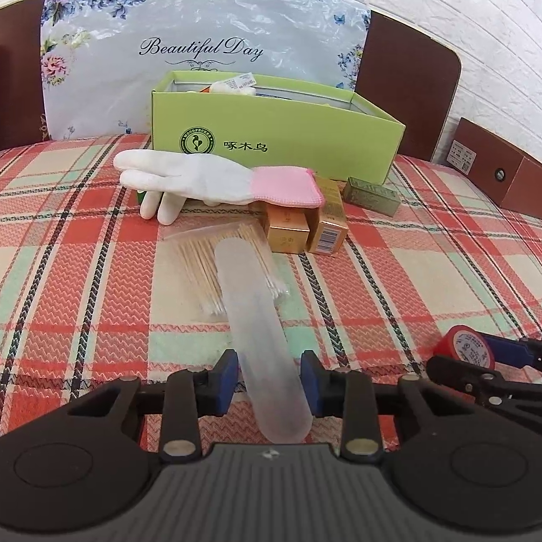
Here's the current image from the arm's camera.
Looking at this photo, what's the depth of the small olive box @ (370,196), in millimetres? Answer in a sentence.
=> Relative to the camera, the small olive box @ (370,196) sits at a depth of 312 millimetres.
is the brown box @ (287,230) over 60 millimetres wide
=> no
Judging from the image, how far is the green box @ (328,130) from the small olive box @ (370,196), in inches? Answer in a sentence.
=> The actual distance between the green box @ (328,130) and the small olive box @ (370,196) is close to 3.3 inches.
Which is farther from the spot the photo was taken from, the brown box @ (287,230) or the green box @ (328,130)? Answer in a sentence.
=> Comparing the green box @ (328,130) and the brown box @ (287,230), the more distant object is the green box.
